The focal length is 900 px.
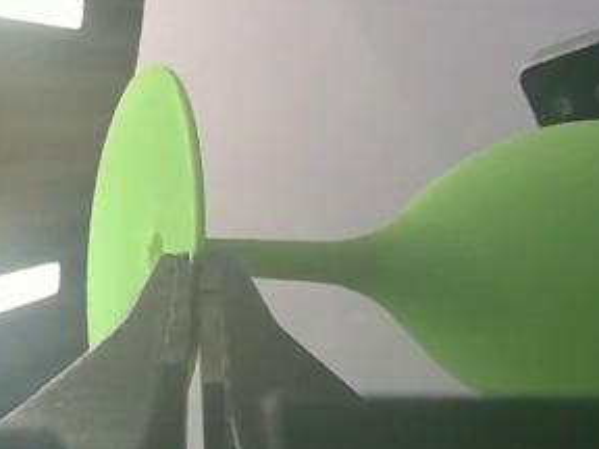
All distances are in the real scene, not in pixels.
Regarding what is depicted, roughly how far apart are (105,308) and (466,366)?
78 mm

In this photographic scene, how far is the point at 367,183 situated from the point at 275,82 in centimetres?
14.0

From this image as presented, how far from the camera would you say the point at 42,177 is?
3.156 meters

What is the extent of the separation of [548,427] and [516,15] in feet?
2.799

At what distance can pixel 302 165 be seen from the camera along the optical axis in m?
0.926

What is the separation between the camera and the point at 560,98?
1.231ft

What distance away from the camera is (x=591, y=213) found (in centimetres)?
18.5

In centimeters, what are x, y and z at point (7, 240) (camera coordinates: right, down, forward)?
(-101.3, 5.4, 304.7)

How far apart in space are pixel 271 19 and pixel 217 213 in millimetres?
212

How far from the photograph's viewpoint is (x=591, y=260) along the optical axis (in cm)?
18.4

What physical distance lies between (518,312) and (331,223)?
74.0 cm

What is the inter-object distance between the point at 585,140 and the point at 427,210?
3.6cm

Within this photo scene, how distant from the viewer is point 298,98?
0.917m

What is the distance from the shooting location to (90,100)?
3.301m

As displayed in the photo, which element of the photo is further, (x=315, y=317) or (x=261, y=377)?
(x=315, y=317)

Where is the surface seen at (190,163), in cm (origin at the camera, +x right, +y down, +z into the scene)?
(-2.0, -1.1, 15.7)

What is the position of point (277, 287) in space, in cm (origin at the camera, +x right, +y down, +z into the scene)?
(-2.6, 6.5, 95.9)

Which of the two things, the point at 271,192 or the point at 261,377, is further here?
the point at 271,192

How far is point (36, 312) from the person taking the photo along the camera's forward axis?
326.7 cm

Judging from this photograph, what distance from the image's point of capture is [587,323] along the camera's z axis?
0.185 m
